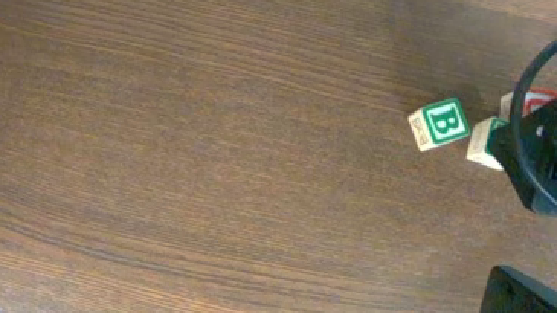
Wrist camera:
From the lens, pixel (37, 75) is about 15.5 in away.
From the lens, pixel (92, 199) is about 15.1 in away.
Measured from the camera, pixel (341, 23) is 16.4 in away.
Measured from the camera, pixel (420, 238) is 15.5 in away.
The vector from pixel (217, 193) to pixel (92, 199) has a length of 3.9 in.
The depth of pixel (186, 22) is 16.1 in.
